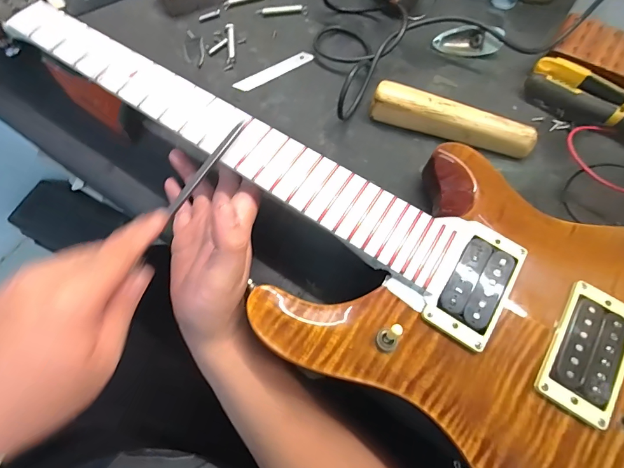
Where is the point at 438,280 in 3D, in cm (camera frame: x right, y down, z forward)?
(9.5, 3.5, 27.2)

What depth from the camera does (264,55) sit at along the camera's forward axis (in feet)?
1.45

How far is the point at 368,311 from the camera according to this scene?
267mm

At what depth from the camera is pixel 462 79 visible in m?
0.43

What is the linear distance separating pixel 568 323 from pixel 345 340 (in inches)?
6.28

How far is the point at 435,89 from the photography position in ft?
1.40

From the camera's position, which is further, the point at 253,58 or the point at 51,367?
the point at 253,58

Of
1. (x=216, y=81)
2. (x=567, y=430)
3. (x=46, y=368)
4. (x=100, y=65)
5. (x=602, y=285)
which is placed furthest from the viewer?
(x=216, y=81)

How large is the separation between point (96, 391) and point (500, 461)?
10.39 inches

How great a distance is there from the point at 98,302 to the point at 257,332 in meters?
0.11

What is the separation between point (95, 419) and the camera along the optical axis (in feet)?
1.53

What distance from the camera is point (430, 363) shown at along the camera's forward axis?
257 millimetres

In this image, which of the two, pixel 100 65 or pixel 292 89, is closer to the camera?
pixel 100 65

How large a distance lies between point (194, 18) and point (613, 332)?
1.787 ft

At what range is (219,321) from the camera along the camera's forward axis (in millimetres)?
269

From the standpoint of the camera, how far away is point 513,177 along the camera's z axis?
38.5cm

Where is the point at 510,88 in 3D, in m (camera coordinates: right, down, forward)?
(0.229, -0.169, 0.423)

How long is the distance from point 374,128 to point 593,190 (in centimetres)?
22.9

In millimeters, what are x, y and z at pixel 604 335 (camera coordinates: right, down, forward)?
(205, 72, 260)

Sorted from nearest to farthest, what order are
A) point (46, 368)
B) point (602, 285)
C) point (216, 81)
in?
1. point (46, 368)
2. point (602, 285)
3. point (216, 81)

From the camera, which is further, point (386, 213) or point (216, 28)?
point (216, 28)

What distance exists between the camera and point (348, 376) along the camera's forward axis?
0.26m

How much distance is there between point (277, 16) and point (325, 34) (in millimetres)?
76
